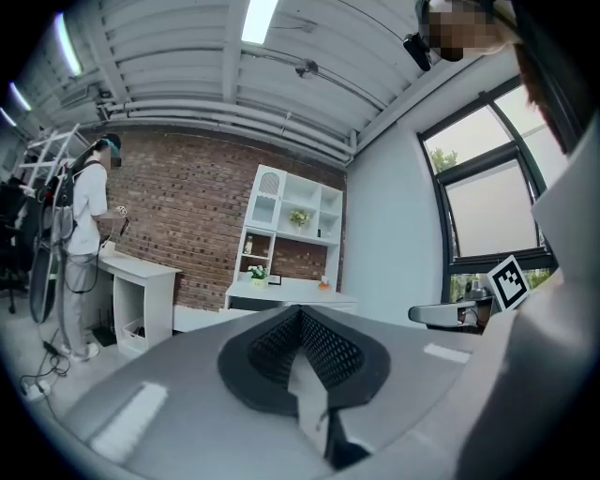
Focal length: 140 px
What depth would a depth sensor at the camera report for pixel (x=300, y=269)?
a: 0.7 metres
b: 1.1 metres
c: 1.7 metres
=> c: 1.7 metres
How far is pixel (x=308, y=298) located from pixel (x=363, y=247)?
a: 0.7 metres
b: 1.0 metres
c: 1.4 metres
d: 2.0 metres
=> b: 1.0 metres
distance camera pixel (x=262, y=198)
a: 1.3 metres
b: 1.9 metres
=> a: 1.3 metres
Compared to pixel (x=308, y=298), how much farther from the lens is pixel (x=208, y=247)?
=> 0.3 metres
